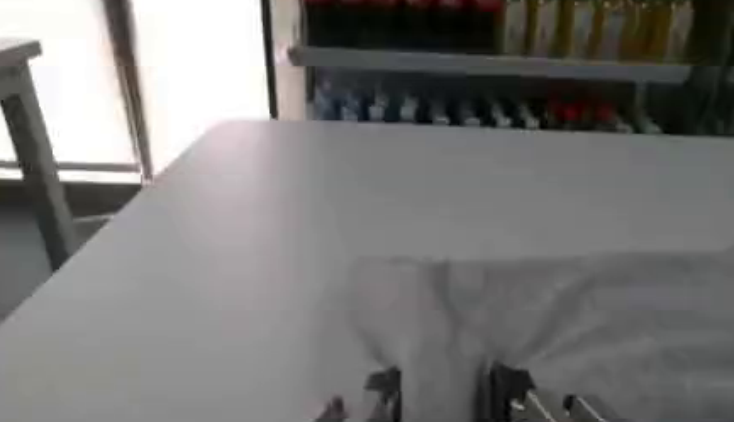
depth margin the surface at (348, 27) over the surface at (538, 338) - 101 cm
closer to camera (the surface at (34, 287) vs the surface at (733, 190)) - the surface at (733, 190)
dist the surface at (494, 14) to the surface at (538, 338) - 111 cm
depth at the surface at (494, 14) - 122 cm
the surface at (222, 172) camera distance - 44 cm
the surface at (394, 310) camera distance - 27 cm
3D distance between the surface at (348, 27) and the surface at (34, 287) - 130 cm
